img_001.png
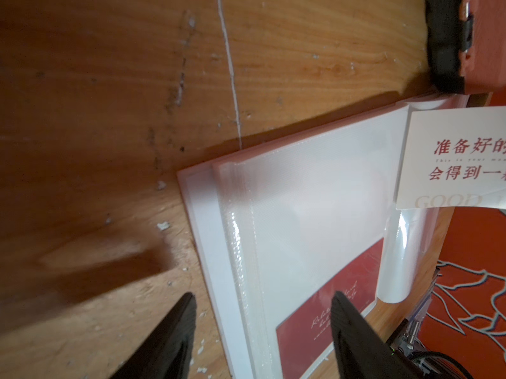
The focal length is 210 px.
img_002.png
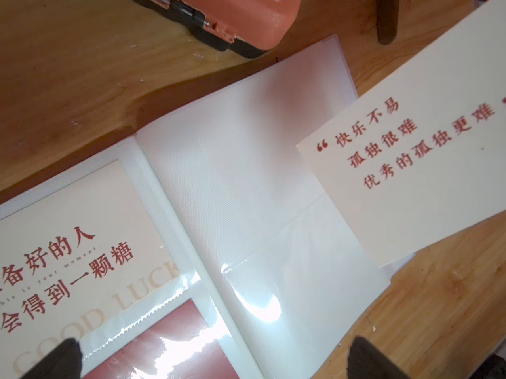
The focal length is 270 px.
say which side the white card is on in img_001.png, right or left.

Right.

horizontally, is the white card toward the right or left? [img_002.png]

Right.

